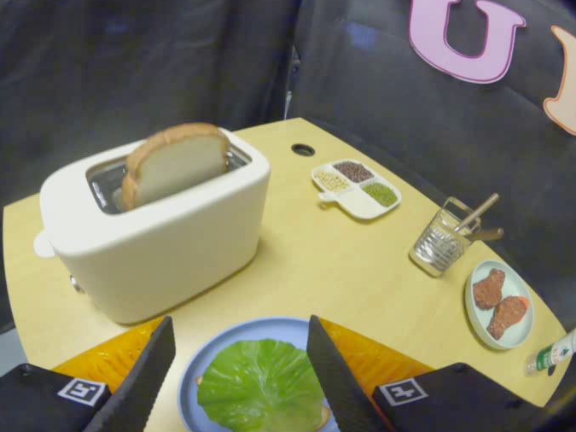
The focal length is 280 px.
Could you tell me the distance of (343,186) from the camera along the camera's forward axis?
1.723ft

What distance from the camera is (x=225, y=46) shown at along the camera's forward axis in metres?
0.565

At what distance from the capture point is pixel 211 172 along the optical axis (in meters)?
0.231

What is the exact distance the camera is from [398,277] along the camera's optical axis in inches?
15.91

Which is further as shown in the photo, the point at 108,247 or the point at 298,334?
the point at 298,334

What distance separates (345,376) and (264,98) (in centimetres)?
83.2

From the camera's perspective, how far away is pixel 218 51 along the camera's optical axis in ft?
1.849

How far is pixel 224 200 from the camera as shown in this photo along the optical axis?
231 millimetres

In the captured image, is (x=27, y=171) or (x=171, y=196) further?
(x=27, y=171)

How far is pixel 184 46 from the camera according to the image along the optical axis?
500 millimetres

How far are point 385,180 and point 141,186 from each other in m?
0.512

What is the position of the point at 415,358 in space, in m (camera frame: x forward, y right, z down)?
(0.301, 0.178, 0.215)

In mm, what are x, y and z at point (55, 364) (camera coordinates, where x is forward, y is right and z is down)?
(183, -249, 193)

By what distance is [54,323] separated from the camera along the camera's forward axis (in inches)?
8.63

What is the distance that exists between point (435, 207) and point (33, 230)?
766 mm

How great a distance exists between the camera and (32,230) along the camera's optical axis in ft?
0.978

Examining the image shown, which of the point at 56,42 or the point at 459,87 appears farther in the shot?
the point at 459,87

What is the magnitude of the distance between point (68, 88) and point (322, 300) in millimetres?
651

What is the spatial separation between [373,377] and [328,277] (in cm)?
29.8

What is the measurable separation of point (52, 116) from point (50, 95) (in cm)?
5.6

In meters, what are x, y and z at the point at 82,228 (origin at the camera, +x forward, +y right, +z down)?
(0.156, -0.141, 0.010)

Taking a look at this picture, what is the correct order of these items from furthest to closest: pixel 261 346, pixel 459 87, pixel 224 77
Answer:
pixel 224 77 → pixel 459 87 → pixel 261 346

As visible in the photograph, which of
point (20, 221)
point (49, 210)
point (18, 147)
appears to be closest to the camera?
point (49, 210)
